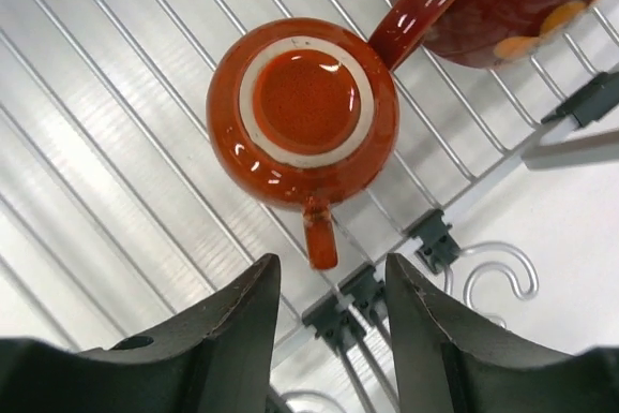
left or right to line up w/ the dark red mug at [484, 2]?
right
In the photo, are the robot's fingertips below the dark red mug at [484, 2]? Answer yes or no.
Yes
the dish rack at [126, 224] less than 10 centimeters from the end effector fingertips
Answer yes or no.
No
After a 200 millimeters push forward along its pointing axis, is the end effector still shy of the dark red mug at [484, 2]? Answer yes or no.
No
